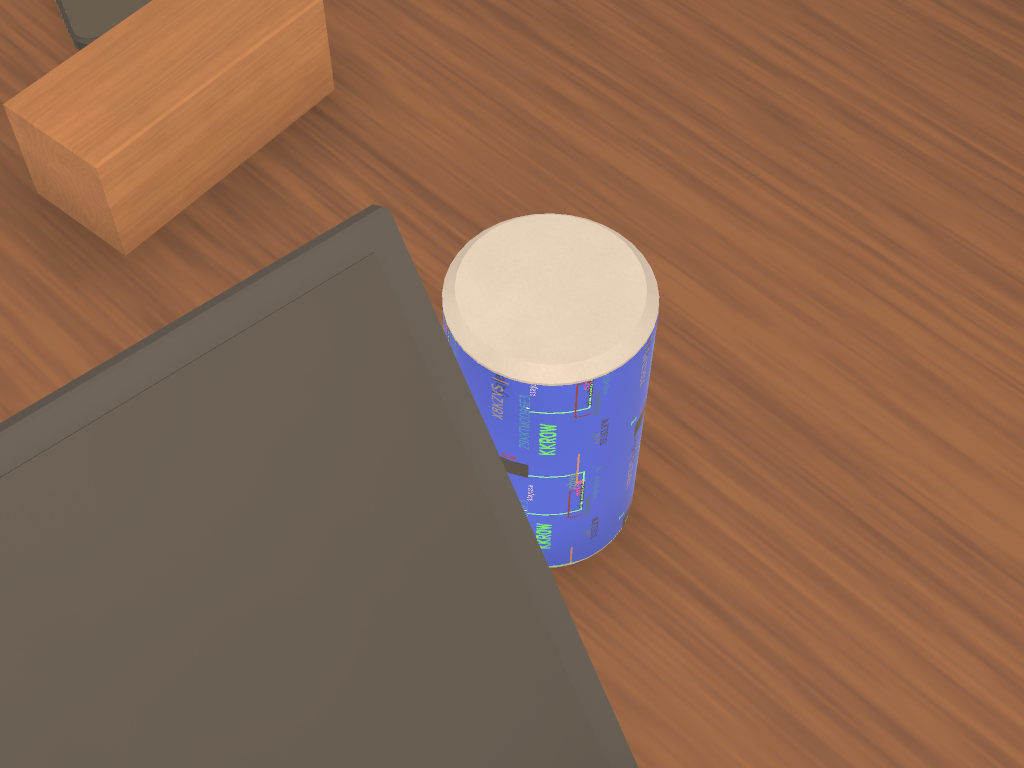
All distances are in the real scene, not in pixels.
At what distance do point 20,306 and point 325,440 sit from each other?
0.26 meters

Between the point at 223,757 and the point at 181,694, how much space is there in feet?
0.08

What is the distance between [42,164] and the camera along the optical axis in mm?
592

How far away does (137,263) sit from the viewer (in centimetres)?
59.8

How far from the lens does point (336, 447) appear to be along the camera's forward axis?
1.248 ft

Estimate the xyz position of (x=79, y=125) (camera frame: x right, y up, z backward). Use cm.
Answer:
(-17.0, 10.2, -56.9)

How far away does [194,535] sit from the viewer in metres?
0.36

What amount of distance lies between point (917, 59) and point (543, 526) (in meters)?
0.32

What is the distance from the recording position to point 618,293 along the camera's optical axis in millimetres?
434

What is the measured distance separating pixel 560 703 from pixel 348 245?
15.9 cm

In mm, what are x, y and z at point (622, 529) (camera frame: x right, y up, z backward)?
(40, -53, -527)

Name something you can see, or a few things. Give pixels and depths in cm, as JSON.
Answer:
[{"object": "block", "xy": [168, 108], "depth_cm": 57.4}]

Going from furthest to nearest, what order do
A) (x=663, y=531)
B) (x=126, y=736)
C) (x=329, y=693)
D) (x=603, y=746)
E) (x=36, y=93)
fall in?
(x=36, y=93) → (x=663, y=531) → (x=603, y=746) → (x=329, y=693) → (x=126, y=736)

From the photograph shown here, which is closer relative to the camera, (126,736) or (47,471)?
(47,471)

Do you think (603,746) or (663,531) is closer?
(603,746)

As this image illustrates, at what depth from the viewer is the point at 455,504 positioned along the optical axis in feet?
1.32

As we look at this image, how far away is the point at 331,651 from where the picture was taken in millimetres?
392

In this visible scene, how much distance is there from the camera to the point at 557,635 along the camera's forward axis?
0.43 meters
